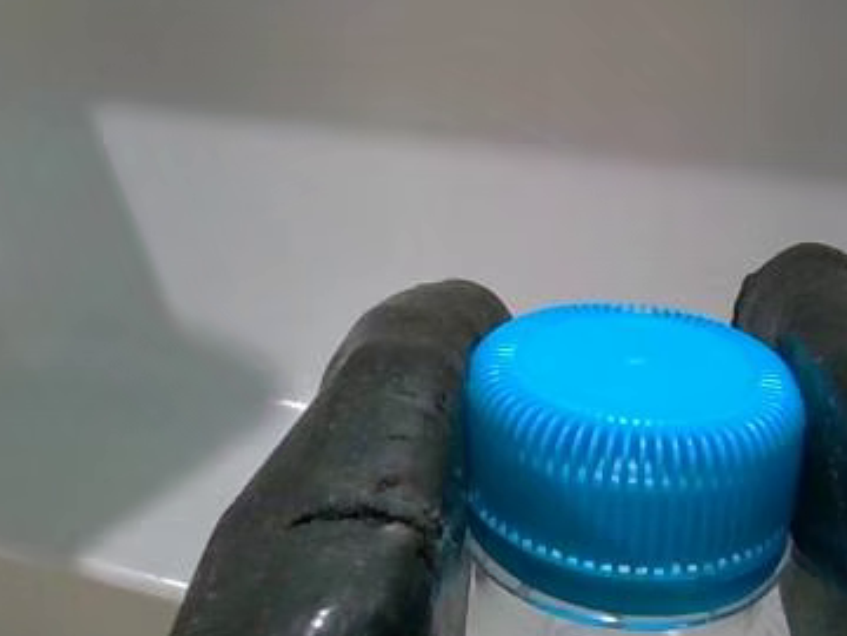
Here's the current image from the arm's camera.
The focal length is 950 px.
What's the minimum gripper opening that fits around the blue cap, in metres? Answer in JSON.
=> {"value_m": 0.025}
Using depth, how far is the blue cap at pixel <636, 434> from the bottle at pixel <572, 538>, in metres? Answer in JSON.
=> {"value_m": 0.009}
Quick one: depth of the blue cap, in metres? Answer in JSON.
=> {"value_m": 0.068}
